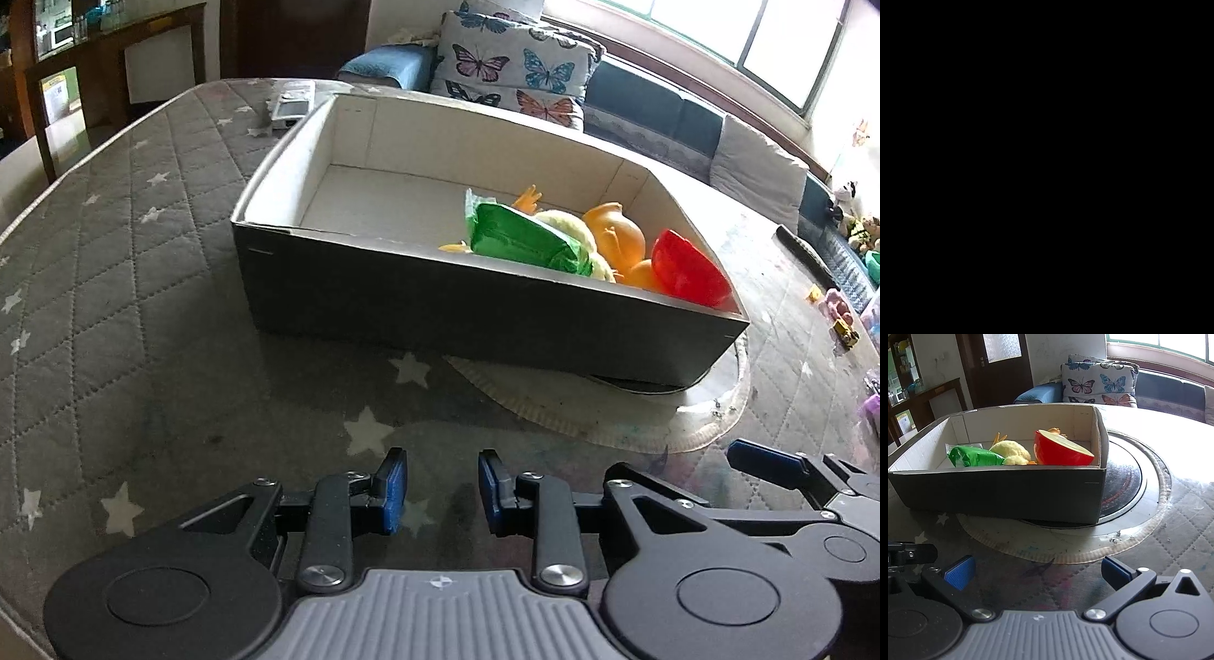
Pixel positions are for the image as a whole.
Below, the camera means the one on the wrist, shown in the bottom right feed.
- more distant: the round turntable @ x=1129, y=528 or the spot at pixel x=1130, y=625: The round turntable @ x=1129, y=528
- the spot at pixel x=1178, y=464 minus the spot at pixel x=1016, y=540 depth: 3 inches
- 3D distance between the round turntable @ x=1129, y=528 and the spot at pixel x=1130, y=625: 6 inches
